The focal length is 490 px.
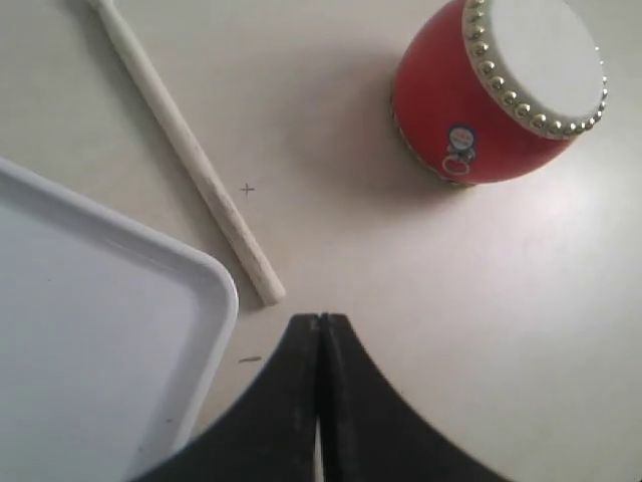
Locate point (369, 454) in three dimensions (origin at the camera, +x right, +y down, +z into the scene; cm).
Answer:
(0.6, 3.0, 6.4)

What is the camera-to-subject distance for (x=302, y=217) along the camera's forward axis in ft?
1.088

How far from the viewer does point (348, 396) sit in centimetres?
8.1

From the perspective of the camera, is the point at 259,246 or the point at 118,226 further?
the point at 259,246

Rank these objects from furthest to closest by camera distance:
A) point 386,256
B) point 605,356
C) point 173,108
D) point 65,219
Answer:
point 605,356
point 386,256
point 173,108
point 65,219

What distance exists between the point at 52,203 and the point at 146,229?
0.161ft

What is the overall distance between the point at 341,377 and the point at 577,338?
38.5 centimetres

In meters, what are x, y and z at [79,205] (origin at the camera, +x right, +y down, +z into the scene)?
(-0.128, -0.007, 0.266)

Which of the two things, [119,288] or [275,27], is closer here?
[119,288]

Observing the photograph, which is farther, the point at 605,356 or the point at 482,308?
the point at 605,356

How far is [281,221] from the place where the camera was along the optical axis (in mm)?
324

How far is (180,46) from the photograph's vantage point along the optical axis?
331mm

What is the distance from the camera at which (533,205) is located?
0.431 meters

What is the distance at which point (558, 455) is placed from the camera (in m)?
0.363

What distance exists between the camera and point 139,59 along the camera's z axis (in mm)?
306

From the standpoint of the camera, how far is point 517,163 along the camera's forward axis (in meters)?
0.336

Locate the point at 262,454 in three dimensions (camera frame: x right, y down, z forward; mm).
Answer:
(-7, 30, 63)

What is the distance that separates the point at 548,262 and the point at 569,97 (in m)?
0.156

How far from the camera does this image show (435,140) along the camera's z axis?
0.345 m

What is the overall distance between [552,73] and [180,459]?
12.84 inches

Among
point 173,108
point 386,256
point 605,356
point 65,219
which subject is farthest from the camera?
point 605,356

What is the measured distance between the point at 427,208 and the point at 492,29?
133 mm

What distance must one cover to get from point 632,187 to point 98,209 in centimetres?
49.2
